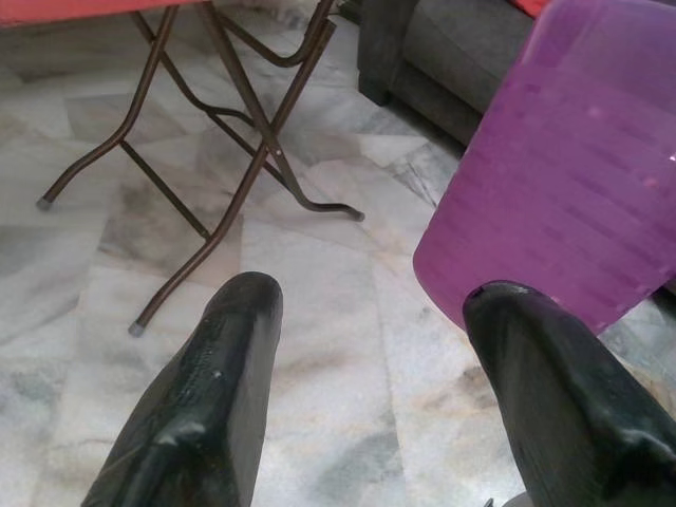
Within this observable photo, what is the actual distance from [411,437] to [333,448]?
15.4 centimetres

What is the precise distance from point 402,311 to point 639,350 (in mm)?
631

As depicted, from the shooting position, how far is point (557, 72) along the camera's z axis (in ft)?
0.35

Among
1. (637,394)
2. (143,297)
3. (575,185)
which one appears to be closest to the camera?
(637,394)

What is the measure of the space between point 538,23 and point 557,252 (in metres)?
0.06

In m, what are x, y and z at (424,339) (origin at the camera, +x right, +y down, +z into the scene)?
(0.166, 0.189, 0.958)

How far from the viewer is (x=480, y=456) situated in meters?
0.83

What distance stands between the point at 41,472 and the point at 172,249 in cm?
46.7

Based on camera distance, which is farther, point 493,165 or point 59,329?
point 59,329

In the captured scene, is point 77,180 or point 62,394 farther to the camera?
point 77,180

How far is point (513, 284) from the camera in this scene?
0.347 ft

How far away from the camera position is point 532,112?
111 millimetres

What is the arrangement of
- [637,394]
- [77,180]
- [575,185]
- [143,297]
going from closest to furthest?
[637,394] < [575,185] < [143,297] < [77,180]

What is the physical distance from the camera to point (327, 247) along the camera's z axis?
3.495 ft

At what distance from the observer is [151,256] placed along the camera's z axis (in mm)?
943

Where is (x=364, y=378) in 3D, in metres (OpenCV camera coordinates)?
(0.031, 0.252, 0.874)

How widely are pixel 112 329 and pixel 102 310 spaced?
0.05 meters

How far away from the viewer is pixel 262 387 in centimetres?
7.8

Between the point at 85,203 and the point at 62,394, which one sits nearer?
the point at 62,394

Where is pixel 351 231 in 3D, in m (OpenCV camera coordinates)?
(0.005, -0.059, 1.115)

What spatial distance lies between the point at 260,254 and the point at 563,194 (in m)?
0.94

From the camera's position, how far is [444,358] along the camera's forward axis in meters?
0.94

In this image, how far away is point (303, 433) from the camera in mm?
789
